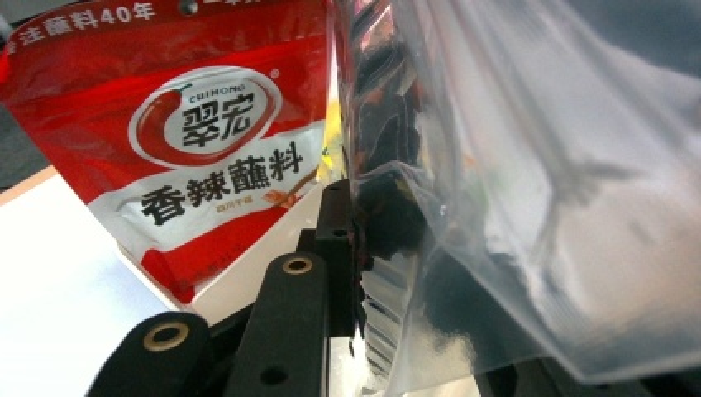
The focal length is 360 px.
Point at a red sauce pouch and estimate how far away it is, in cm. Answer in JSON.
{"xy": [164, 95], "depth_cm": 17.4}
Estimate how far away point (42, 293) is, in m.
0.288
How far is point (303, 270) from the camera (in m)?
0.070
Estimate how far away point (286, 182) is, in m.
0.269
